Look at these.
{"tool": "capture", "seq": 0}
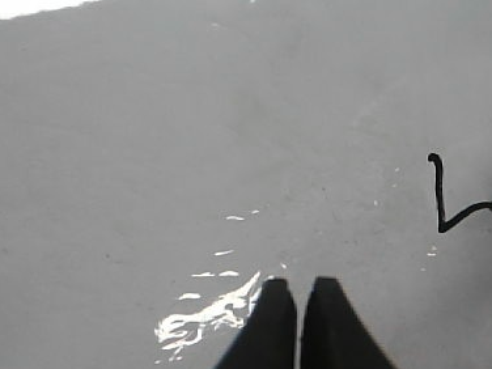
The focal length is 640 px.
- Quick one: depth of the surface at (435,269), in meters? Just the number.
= 0.303
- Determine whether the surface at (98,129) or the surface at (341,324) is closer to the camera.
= surface at (341,324)
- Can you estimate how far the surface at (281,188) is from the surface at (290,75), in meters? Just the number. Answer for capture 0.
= 0.052
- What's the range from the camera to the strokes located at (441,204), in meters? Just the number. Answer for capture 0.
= 0.309
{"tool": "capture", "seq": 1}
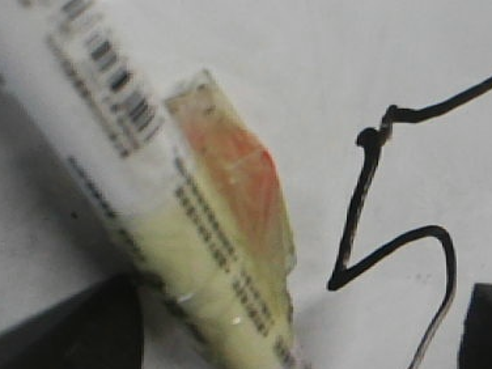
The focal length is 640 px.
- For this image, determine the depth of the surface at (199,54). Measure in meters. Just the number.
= 0.105
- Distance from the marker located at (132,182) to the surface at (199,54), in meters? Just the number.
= 0.027
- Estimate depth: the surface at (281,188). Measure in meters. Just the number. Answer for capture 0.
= 0.283
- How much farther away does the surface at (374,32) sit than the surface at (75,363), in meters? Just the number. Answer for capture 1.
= 0.034
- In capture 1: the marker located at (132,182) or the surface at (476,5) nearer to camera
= marker located at (132,182)
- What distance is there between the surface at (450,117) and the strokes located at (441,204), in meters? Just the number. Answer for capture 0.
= 0.046
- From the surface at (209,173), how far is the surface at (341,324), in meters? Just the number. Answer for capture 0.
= 0.183
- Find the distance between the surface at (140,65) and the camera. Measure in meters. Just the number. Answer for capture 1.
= 0.101
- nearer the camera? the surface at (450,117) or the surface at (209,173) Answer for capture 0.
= surface at (209,173)
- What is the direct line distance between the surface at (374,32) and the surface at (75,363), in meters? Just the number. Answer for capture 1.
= 0.077
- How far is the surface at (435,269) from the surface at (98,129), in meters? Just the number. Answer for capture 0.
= 0.165
